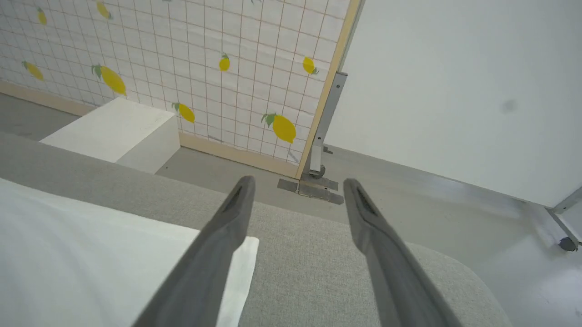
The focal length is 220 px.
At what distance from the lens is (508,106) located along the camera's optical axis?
71.7 cm

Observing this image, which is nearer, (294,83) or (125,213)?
(125,213)

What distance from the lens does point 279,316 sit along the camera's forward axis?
0.19 m

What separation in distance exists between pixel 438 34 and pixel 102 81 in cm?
108.1

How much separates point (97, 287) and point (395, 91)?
84.5cm

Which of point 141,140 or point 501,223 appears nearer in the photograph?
point 141,140

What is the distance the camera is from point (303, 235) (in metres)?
0.27

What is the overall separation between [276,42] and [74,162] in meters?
0.49

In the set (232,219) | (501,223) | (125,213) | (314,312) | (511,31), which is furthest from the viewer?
(501,223)

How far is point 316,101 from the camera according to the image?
658 mm

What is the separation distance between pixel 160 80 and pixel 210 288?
80.5 centimetres

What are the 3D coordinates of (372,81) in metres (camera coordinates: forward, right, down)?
(0.745, 0.274, -0.274)

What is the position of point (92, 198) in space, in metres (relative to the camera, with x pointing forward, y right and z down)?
(0.240, -0.217, 0.038)

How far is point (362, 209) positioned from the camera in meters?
0.09

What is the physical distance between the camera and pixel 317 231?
11.21 inches

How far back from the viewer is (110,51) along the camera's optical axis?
26.25 inches

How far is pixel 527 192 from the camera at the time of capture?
0.91 m

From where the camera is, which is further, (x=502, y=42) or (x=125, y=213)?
(x=502, y=42)

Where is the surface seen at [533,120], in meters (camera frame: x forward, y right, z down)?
(0.729, 0.834, -0.148)

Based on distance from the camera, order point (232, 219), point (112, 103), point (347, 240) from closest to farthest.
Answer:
point (232, 219) < point (347, 240) < point (112, 103)

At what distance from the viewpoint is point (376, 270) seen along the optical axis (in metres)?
0.08

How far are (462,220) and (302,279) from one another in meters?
0.95

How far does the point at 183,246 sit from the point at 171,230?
0.02m
